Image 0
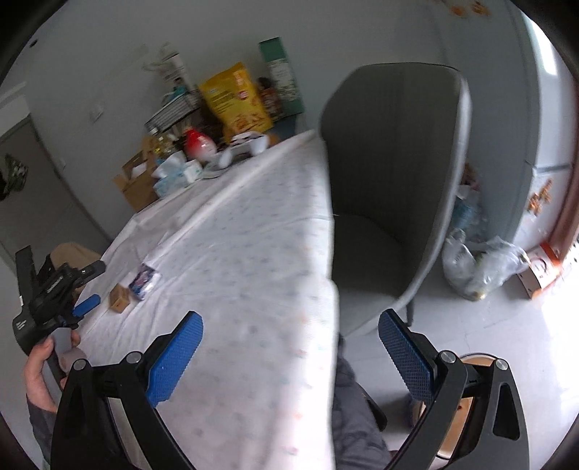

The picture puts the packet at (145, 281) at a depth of 29.4 cm.
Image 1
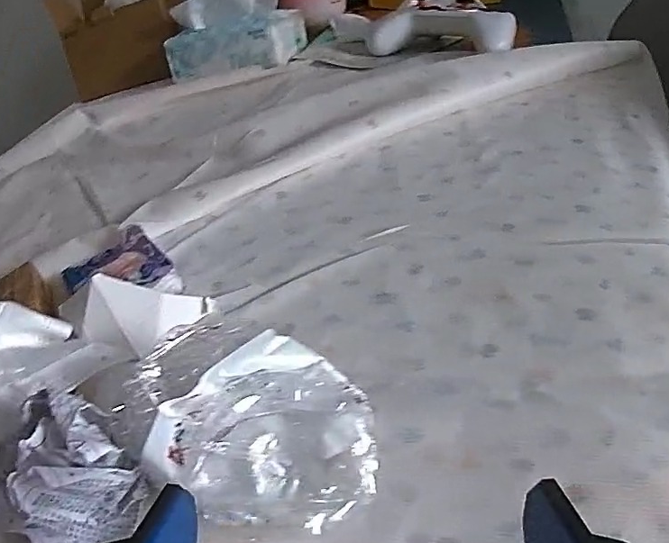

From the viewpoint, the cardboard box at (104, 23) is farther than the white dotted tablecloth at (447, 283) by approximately 35.0 cm.
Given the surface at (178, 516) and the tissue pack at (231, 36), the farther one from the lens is the tissue pack at (231, 36).
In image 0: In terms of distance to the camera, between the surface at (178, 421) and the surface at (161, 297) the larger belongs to the surface at (161, 297).
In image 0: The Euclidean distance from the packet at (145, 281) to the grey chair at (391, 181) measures 54.9 cm.
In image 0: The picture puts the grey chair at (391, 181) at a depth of 47.9 cm.
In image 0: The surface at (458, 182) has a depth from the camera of 26.0 cm.
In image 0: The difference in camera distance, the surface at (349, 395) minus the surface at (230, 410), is 4.9 cm.
